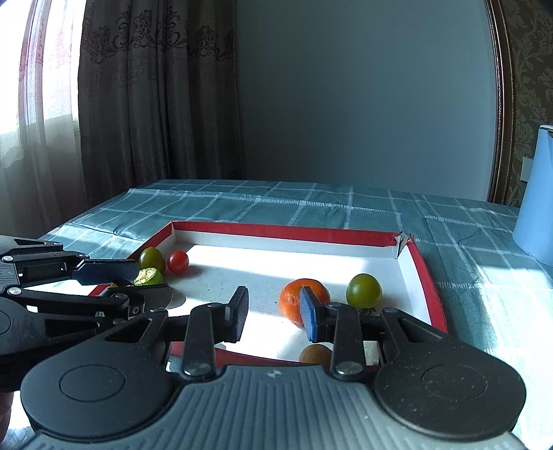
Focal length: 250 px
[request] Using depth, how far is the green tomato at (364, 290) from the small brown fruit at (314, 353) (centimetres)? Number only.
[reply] 8.1
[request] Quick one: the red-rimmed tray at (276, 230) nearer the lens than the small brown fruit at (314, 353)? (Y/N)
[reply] N
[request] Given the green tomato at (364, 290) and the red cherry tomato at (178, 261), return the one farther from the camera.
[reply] red cherry tomato
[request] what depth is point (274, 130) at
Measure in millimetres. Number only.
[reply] 1225
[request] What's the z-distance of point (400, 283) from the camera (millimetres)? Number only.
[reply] 261
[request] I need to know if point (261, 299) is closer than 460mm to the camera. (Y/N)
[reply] Y
